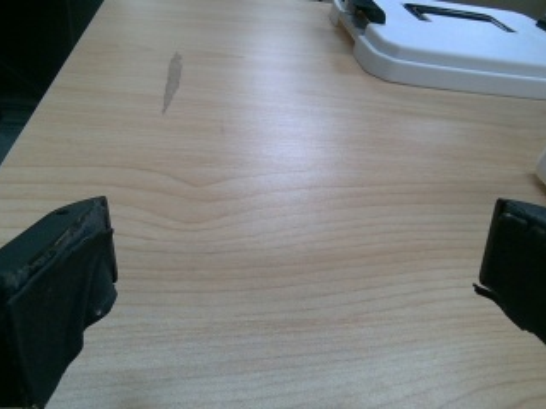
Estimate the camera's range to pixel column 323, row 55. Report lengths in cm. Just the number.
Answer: 36.1
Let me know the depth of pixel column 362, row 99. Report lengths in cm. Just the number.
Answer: 30.5
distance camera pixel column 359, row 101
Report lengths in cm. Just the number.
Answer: 30.0
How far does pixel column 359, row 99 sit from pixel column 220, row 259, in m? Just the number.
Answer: 0.200
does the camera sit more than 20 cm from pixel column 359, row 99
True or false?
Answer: true
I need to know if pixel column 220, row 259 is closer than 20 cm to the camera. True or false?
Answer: true
